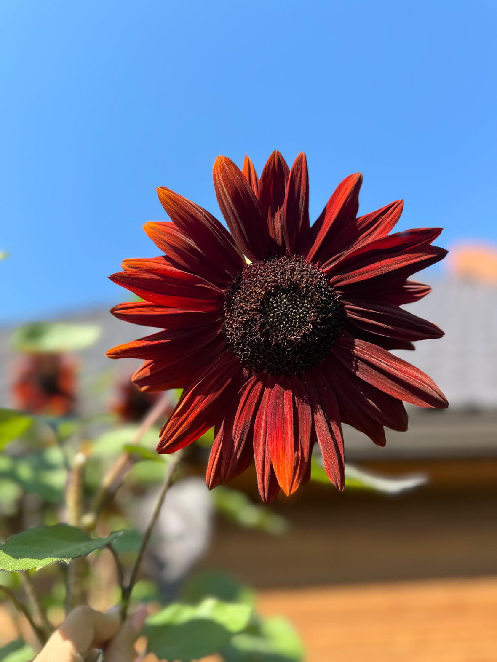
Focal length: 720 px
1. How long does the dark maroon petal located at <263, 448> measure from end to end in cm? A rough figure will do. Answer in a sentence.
It comes to about 5 cm.
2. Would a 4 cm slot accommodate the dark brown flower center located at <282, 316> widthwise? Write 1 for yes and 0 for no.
0
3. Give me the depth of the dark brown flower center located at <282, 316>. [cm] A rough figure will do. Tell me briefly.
Roughly 33 cm from the viewpoint.
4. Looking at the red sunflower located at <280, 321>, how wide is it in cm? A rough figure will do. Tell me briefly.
About 14 cm across.
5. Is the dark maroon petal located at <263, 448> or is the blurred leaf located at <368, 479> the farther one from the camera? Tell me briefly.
The blurred leaf, by depth.
